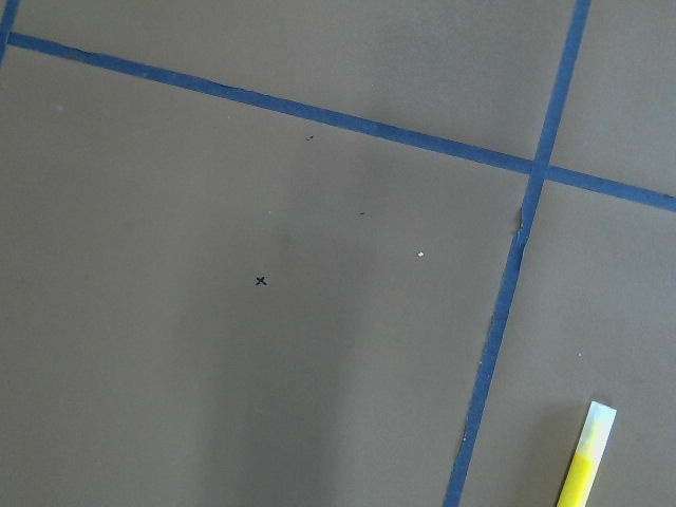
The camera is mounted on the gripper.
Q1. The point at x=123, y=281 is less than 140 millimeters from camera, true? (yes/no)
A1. no

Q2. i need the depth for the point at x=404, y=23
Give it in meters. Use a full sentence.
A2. From the lens, the point at x=404, y=23 is about 0.346 meters away.

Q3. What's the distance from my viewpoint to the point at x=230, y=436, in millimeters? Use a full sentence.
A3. The range from the camera to the point at x=230, y=436 is 341 millimeters.

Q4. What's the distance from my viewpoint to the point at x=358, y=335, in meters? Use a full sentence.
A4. Measured from the camera, the point at x=358, y=335 is 0.339 meters away.

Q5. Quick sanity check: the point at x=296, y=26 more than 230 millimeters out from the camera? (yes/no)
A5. yes

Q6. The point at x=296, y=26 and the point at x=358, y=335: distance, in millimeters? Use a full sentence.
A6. The point at x=296, y=26 and the point at x=358, y=335 sit about 224 millimeters from each other.

